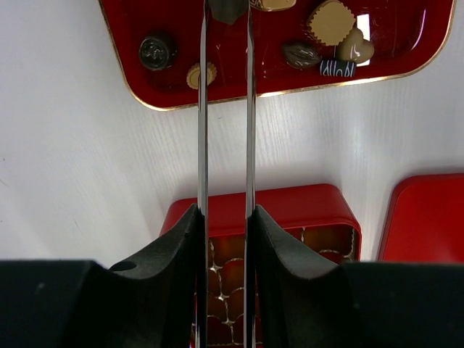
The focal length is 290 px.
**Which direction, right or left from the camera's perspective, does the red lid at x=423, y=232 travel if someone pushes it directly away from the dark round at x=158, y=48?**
right

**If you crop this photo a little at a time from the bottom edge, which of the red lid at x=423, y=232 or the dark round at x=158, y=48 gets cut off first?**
the red lid

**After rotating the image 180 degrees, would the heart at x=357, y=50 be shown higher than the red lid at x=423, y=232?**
no

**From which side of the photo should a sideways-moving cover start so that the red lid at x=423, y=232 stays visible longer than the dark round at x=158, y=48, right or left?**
left

